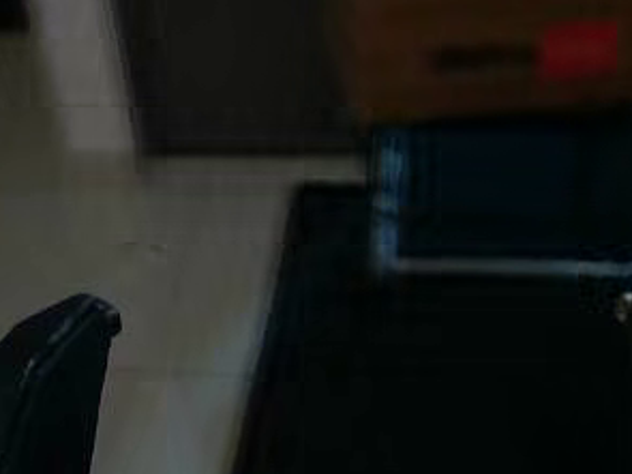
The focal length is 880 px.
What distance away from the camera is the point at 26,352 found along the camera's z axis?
8.8 cm

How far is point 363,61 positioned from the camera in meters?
1.03

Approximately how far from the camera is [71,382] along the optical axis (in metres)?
0.09

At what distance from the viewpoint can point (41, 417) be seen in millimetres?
83
